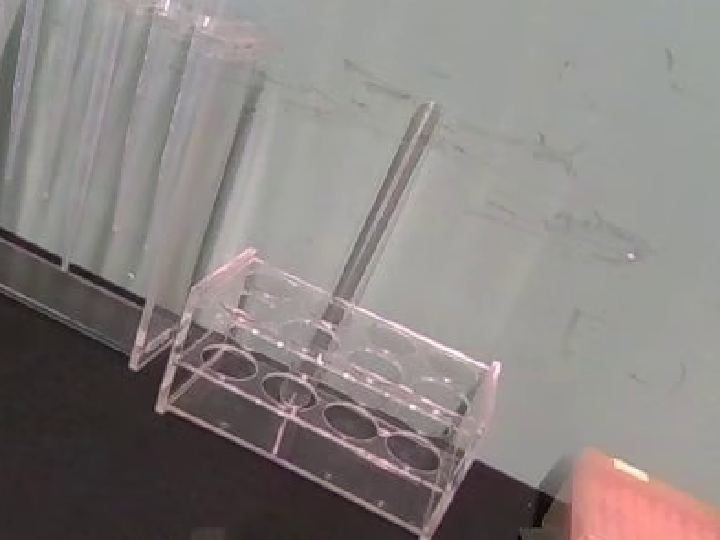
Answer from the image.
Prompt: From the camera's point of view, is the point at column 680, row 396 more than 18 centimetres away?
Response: Yes

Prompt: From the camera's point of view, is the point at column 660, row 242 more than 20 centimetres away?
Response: Yes

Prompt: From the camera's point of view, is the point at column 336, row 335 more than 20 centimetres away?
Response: Yes

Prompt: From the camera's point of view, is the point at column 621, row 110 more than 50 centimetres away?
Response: No

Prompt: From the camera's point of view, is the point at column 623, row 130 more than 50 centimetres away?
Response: No

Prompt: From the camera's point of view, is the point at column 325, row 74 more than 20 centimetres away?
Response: Yes

